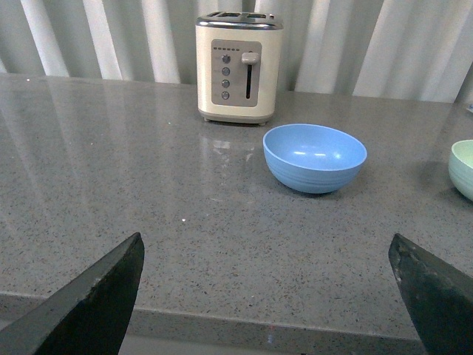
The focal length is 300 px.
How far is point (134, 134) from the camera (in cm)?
53.1
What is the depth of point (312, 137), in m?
0.45
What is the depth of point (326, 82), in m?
0.77
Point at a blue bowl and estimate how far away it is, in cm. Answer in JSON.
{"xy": [315, 157], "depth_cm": 44.9}
